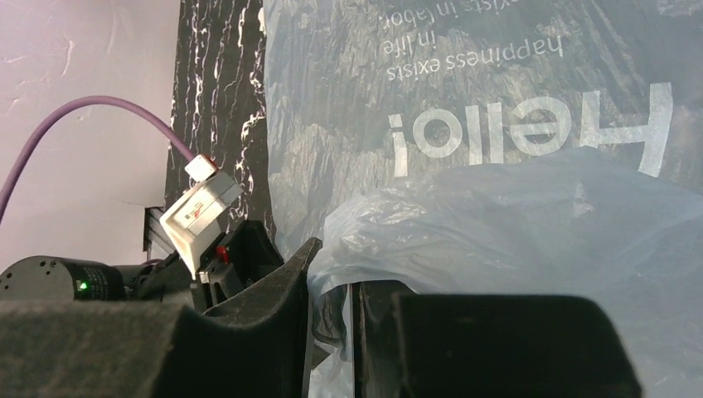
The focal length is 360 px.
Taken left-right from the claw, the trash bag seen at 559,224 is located 0.127 metres right.
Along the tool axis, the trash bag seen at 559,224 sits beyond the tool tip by 0.037 metres.
